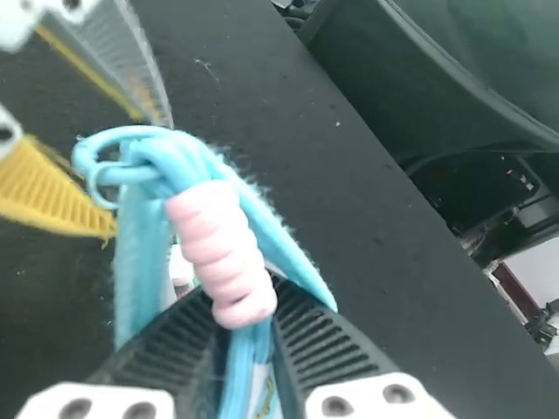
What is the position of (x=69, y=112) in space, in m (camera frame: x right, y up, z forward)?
(-0.164, 0.074, 0.317)

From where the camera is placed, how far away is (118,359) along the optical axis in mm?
88

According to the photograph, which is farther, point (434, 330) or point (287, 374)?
point (434, 330)

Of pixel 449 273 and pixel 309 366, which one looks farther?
pixel 449 273

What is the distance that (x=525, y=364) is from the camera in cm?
41.7

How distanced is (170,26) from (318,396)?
431mm

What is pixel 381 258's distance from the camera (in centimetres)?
39.6

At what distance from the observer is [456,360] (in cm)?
37.6

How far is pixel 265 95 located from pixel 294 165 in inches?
3.63

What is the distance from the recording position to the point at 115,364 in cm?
8.7

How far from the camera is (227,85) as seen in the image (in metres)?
0.42

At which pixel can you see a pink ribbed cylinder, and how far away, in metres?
(217, 254), 0.095 metres

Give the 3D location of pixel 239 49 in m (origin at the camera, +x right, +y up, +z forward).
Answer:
(-0.040, 0.179, 0.457)

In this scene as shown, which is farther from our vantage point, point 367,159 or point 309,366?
point 367,159

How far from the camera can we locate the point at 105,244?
10.97 inches

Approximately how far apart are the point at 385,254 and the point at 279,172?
136 mm

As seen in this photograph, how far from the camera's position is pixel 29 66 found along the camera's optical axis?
320 mm

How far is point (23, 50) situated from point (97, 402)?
0.35 metres
